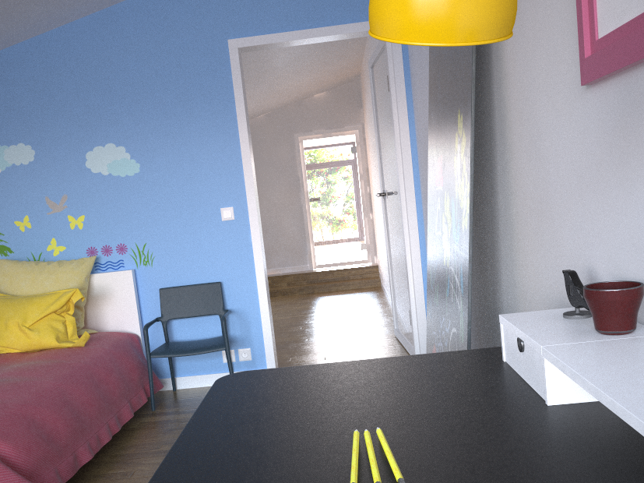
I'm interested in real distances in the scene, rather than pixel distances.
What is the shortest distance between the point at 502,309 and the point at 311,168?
8.65 m

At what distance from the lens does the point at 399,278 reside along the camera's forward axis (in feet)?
15.8

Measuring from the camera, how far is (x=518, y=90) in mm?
1888

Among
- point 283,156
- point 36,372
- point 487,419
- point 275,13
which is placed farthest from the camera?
point 283,156

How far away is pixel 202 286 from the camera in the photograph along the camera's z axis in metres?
4.30

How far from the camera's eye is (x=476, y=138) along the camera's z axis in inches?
97.4

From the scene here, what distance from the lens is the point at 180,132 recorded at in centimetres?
429

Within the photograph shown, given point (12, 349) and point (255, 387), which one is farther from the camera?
point (12, 349)

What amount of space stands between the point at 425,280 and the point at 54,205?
2389mm

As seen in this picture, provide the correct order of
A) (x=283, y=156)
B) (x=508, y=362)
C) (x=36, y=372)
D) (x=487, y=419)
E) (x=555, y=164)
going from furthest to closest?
1. (x=283, y=156)
2. (x=36, y=372)
3. (x=555, y=164)
4. (x=508, y=362)
5. (x=487, y=419)

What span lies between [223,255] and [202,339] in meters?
0.56

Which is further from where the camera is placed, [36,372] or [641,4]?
[36,372]

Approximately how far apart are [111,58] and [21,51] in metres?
0.57

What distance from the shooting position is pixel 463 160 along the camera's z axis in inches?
84.4

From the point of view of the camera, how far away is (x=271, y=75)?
26.4 feet

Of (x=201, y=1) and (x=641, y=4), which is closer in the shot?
(x=641, y=4)

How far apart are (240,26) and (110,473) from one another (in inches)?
105

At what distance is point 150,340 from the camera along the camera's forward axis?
438cm

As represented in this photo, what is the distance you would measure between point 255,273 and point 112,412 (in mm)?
1301

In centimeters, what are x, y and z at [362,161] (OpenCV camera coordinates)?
(62, -122, 1073)

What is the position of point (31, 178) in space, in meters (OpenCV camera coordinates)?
(-1.84, -0.40, 4.33)

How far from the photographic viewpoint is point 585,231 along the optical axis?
146cm

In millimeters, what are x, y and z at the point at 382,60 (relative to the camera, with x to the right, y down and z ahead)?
(391, -1171, 4570)
